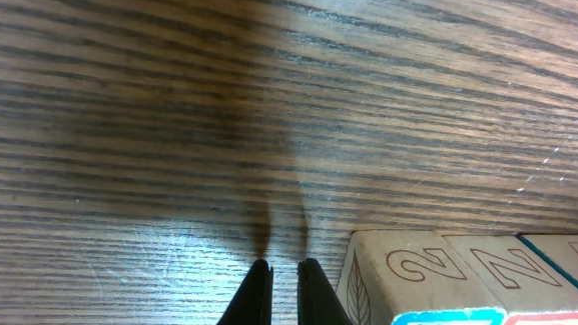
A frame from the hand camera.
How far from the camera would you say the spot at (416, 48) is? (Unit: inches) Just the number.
3.1
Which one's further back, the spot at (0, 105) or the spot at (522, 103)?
spot at (522, 103)
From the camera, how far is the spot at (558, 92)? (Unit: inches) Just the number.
3.5
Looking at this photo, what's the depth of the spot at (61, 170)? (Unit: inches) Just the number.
3.0
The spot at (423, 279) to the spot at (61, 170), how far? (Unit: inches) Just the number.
3.7
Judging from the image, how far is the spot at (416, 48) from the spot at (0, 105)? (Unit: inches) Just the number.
3.7
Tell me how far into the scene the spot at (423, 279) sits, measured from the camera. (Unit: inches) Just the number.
3.3
